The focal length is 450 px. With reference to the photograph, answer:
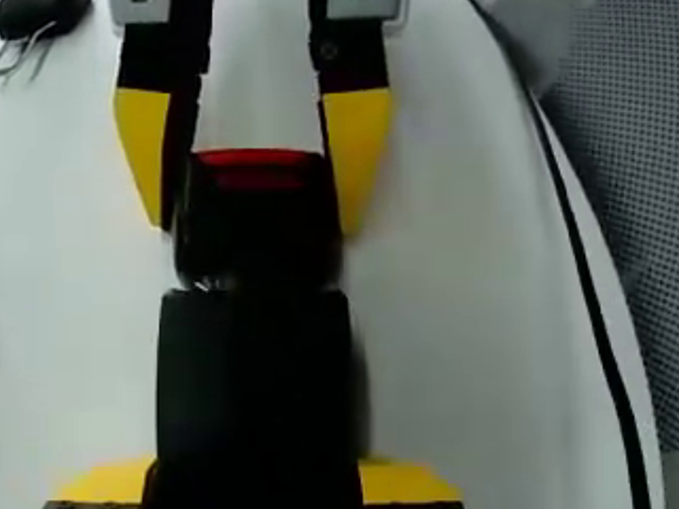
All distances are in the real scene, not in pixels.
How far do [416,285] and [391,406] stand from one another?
1.66 inches

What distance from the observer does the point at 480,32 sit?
231 mm

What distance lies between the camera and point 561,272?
0.546 ft

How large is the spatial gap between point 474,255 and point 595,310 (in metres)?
0.060

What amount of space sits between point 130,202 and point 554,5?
25.1 centimetres

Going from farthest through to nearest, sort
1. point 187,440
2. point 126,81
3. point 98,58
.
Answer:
point 98,58 > point 126,81 > point 187,440

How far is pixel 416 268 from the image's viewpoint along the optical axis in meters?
0.156

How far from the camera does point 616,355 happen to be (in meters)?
0.155

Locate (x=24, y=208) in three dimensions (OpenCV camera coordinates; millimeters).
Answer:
(-120, -18, 141)

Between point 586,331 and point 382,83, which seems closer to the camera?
point 382,83

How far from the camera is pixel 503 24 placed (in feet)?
0.815

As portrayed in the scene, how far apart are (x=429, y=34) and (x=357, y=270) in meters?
0.148

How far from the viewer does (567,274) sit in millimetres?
167

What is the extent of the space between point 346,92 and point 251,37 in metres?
0.100

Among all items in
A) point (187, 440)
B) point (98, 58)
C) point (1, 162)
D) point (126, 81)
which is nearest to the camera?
point (187, 440)

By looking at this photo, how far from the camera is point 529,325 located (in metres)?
0.154

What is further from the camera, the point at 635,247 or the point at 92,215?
the point at 635,247

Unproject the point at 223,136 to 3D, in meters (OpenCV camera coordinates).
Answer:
(-0.045, -0.047, 0.169)

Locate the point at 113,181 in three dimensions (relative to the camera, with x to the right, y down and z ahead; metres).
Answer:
(-0.085, -0.028, 0.153)

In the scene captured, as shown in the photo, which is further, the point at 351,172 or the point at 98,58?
the point at 98,58

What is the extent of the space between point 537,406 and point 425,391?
1.74 inches

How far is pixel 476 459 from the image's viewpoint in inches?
5.14

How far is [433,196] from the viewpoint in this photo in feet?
0.562
